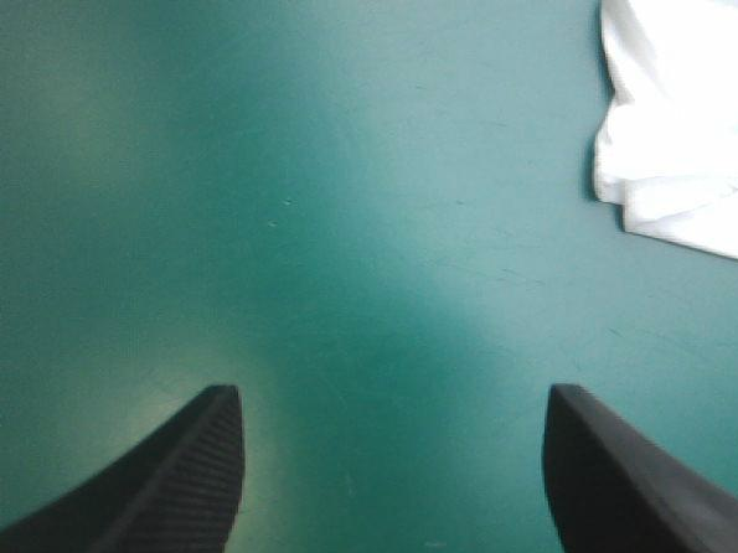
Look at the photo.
Please report the distance between the fingertips and the white cloth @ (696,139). Answer in centimetres. Answer in JSON.
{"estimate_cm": 25.4}
